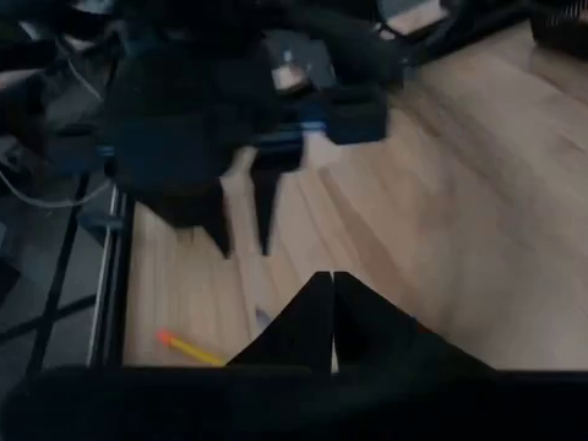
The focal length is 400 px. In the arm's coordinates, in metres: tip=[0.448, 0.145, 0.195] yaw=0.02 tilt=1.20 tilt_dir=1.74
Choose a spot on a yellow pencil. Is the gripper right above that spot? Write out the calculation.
Yellow pencil: pixel (168, 338)
Going straight down, the gripper lands: below the image
Error right in the image ≈ -0.215 m
Error up in the image ≈ 0.132 m
Image right, in the arm's axes = (cos(yaw), sin(yaw)) = (cos(0.02), sin(0.02)) = (1.000, 0.020)
Image up, in the arm's axes = (-sin(yaw), cos(yaw)) = (-0.020, 1.000)
Move = error right * image right + error up * image up = -0.215 * (1.000, 0.020) + 0.132 * (-0.020, 1.000) = (-0.218, 0.128) m
Target = tip + move = (0.448, 0.145) + (-0.218, 0.128) = (0.230, 0.273) m
Distance to move = sqrt((-0.218)^2 + 0.128^2) = 0.253 m
Lined up (within 0.02 m)? 0.253 >= 0.02, so no
